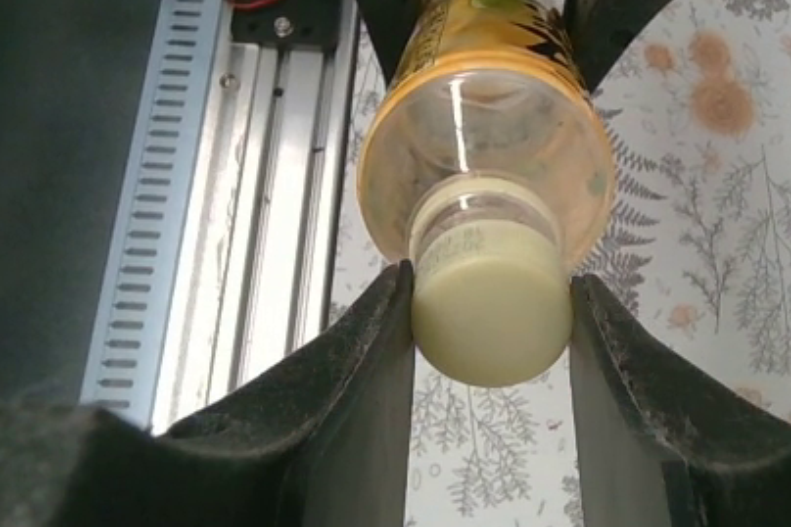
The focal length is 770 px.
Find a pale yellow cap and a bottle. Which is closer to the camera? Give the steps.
Pale yellow cap: at (490, 320), depth ≈ 13.9 cm
Bottle: at (486, 167), depth ≈ 17.5 cm
Comparison: 13.9 < 17.5
Answer: pale yellow cap
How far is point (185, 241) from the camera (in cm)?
46.7
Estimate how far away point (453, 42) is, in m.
0.19
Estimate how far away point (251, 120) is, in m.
0.50
